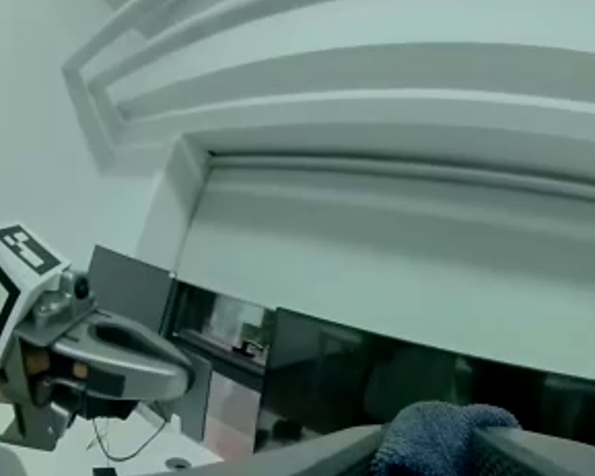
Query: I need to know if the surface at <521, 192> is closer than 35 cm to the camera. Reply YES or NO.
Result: NO
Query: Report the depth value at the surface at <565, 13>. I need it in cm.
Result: 56.4 cm
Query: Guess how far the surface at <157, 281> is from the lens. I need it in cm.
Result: 95.6 cm
